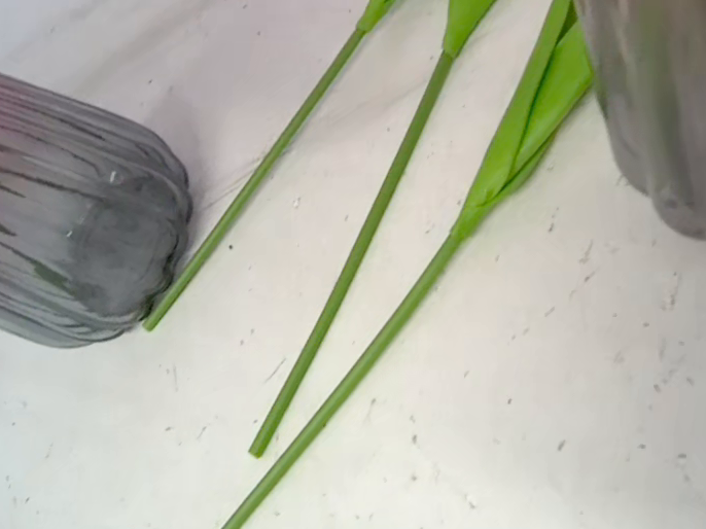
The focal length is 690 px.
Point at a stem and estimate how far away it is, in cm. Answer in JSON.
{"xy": [448, 58], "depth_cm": 28.6}
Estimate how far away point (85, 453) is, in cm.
31.2
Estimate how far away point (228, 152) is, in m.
0.34
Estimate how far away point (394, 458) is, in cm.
23.7
